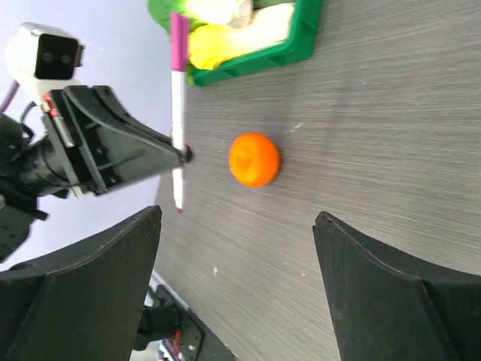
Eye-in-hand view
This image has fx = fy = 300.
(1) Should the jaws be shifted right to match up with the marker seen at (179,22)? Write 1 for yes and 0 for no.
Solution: 0
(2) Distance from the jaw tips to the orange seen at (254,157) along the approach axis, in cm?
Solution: I'd say 22 cm.
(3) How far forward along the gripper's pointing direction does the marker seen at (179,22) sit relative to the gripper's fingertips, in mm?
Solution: That'd be 152 mm.
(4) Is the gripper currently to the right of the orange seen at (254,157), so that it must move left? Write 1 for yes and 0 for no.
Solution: 0
